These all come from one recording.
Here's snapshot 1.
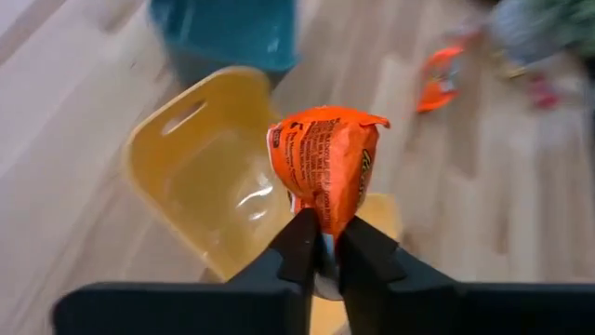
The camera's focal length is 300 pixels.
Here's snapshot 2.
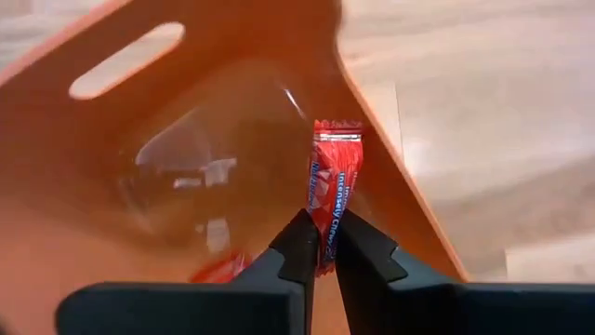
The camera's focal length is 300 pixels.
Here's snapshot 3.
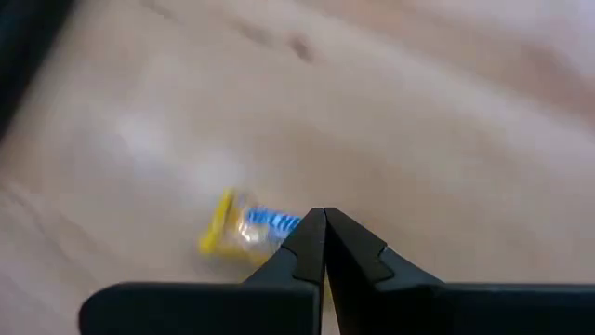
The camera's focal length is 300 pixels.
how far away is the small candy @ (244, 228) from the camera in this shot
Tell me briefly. It's about 12.4 cm away.
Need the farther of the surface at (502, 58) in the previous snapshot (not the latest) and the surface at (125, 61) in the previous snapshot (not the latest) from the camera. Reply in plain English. Farther: the surface at (502, 58) in the previous snapshot (not the latest)
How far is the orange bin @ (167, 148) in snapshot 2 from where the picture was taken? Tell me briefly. It's about 12.4 cm away.
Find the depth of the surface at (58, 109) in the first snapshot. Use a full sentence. The camera is 20.3 cm from the surface at (58, 109) in the first snapshot.
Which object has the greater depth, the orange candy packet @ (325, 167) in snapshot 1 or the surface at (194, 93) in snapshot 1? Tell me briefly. The surface at (194, 93) in snapshot 1 is further away.
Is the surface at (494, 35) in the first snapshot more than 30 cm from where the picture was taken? Yes
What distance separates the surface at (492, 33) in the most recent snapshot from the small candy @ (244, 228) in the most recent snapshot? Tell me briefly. Estimated: 12.6 cm.
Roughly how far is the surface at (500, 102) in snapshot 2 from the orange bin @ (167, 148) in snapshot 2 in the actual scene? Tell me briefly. They're about 15.4 cm apart.
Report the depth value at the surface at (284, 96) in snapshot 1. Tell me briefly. I'd say 26.4 cm.
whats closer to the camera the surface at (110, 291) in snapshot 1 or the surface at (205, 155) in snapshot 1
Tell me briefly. The surface at (110, 291) in snapshot 1 is nearer.
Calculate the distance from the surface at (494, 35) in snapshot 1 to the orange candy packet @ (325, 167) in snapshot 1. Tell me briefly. ~41.7 cm
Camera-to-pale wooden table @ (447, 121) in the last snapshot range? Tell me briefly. About 11.7 cm.
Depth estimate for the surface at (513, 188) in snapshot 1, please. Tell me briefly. It's about 32.0 cm away.
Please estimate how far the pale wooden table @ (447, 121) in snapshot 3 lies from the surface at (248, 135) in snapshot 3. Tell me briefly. Best guess: 8.0 cm.
